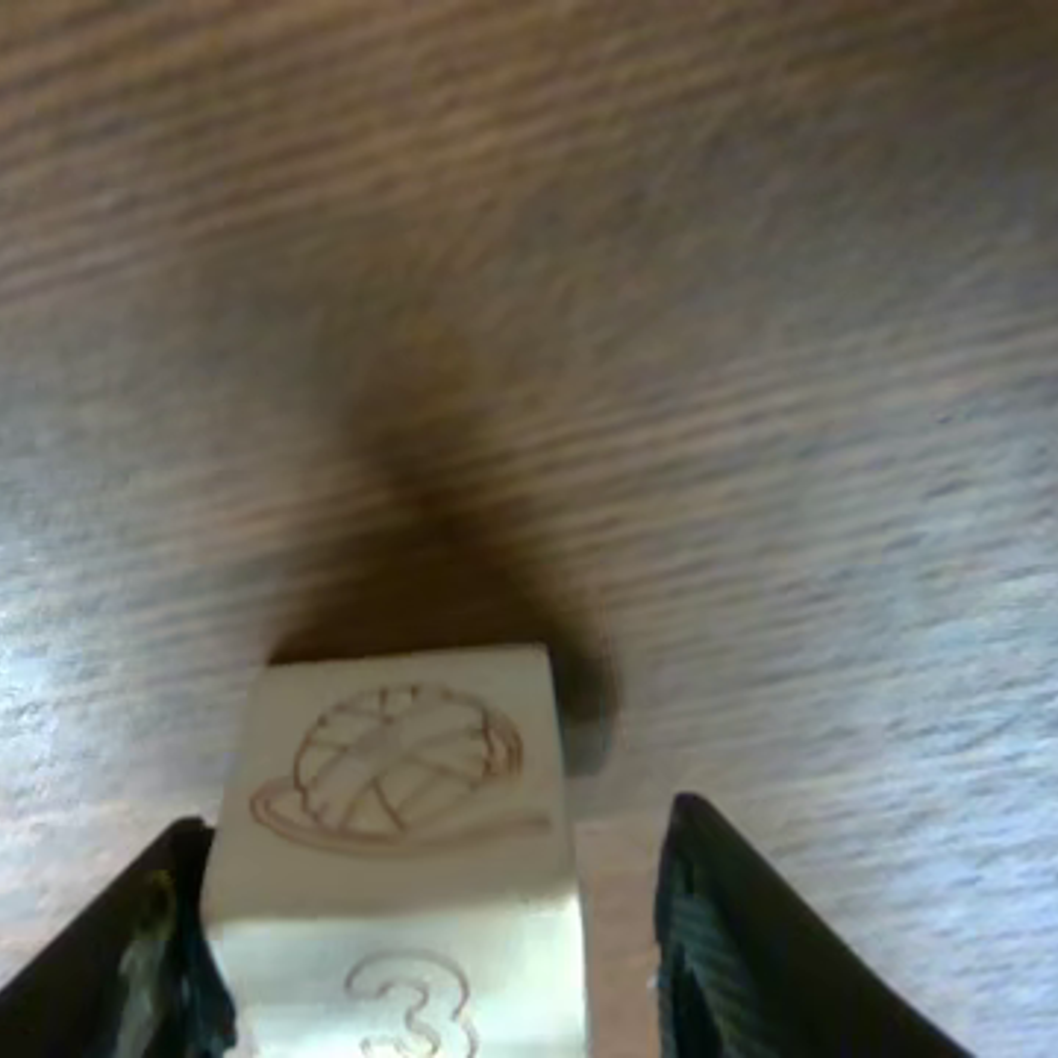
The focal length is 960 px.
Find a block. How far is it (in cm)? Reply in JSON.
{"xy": [389, 883], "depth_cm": 7.5}
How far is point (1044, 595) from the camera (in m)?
0.092
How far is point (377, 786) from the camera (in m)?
0.082
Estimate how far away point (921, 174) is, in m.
0.072
